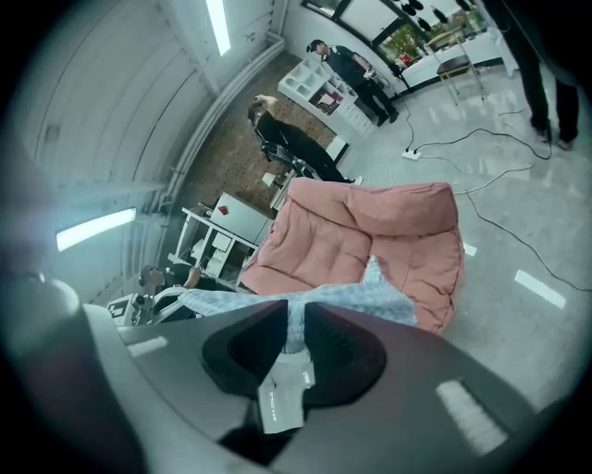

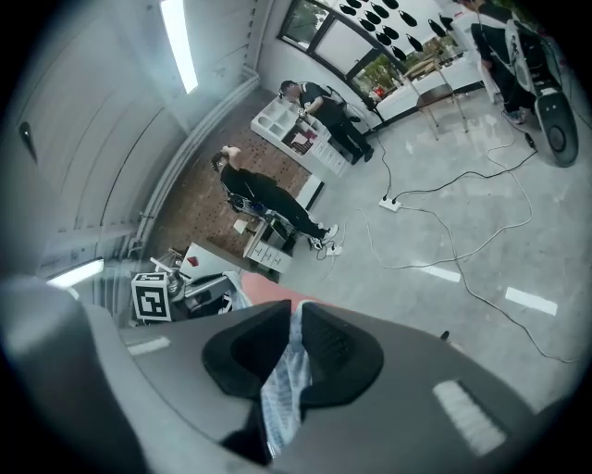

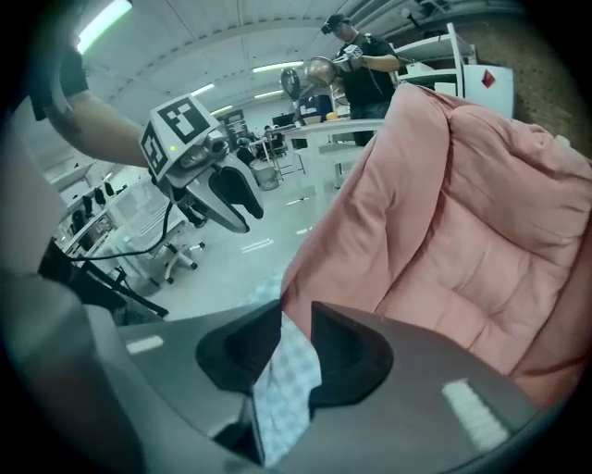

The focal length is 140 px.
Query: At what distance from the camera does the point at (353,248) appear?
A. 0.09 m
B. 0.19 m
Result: B.
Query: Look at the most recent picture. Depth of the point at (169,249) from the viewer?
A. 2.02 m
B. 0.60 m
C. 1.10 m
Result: C.
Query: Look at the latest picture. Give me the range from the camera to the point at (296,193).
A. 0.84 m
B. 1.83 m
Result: B.
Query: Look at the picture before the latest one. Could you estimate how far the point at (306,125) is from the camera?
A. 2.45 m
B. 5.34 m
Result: A.
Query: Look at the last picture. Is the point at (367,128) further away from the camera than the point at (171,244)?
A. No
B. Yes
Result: A.
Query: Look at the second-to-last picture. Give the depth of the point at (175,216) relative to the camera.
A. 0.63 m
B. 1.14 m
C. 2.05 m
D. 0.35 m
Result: C.
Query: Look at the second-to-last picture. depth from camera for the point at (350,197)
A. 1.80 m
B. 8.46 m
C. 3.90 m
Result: A.
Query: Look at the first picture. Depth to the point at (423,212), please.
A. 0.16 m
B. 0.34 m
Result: B.
